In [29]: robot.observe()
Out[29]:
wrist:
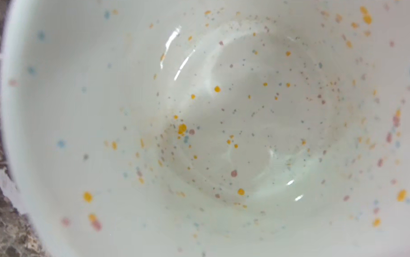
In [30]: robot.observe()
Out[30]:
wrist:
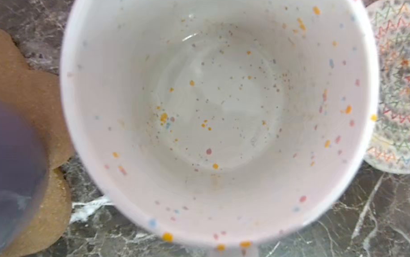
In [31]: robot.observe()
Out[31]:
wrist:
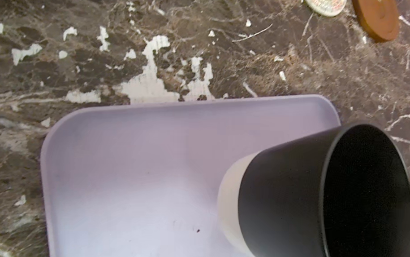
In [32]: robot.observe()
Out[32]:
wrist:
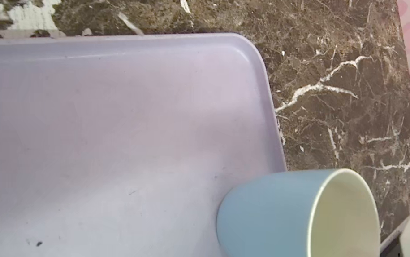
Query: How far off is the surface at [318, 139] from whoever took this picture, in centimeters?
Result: 34
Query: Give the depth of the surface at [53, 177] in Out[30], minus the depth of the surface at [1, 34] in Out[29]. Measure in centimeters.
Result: -8
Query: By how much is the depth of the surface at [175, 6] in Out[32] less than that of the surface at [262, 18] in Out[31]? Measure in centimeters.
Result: 10
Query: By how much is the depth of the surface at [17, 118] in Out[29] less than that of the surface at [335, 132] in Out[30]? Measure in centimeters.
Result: 4
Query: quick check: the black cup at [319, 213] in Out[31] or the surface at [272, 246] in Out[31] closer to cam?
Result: black cup at [319, 213] in Out[31]
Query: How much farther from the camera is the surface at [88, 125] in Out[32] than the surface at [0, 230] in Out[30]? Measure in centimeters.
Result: 6
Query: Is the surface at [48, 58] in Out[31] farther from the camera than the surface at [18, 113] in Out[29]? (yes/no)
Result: yes
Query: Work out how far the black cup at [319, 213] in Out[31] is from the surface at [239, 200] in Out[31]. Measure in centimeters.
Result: 7
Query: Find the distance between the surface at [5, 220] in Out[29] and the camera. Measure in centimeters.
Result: 25
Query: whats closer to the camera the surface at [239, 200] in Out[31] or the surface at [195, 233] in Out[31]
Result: surface at [239, 200] in Out[31]
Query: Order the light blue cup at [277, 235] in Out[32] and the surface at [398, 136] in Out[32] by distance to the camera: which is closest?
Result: light blue cup at [277, 235] in Out[32]
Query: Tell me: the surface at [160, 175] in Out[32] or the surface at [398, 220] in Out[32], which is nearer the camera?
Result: surface at [160, 175] in Out[32]
